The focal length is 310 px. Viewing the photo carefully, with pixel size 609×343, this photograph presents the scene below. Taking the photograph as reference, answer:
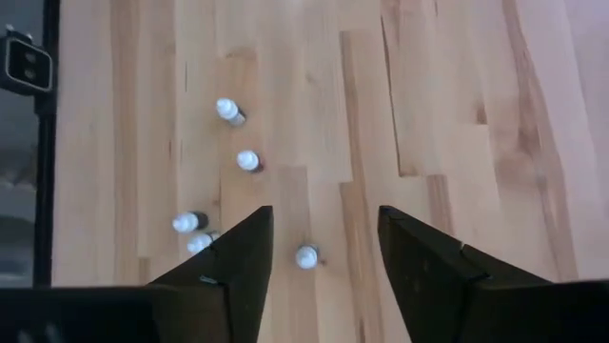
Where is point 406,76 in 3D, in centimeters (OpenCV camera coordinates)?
(10.4, -9.3, 30.6)

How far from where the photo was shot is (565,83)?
11.37 inches

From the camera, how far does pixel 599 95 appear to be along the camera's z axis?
0.933 ft

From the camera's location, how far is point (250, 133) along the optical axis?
1.035ft

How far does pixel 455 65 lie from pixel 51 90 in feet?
1.403

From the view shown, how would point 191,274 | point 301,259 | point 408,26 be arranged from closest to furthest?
point 191,274 < point 301,259 < point 408,26

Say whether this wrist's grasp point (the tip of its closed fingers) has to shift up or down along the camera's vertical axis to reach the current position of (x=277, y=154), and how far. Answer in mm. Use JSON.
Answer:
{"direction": "up", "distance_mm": 34}

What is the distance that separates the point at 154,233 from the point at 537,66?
1.347 feet

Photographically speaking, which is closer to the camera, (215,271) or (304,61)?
(215,271)

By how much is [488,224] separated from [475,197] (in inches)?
1.04

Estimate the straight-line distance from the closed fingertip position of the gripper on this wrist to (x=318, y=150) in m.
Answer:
0.201

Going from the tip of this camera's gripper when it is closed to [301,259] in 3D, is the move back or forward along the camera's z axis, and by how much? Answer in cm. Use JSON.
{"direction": "forward", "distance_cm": 14.8}

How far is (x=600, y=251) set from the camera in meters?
0.268

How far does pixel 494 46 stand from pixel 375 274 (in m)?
0.250

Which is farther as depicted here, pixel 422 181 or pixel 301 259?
pixel 422 181

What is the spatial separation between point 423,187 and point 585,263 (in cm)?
15.1

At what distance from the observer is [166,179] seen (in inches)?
12.52

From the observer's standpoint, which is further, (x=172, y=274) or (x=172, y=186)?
(x=172, y=186)

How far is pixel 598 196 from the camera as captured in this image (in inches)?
10.77

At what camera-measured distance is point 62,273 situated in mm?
317

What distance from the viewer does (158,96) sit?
13.04 inches

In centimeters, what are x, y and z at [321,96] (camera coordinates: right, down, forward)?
(1.9, -7.5, 31.2)

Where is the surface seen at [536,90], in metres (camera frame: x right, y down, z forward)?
(0.223, -0.076, 0.291)

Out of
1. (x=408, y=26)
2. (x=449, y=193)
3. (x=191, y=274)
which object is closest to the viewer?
(x=191, y=274)

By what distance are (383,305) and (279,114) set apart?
20.8 centimetres

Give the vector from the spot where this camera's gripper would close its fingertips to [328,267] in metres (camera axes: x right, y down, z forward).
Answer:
(0.014, 0.072, 0.182)

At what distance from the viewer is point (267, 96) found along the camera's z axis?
0.318m
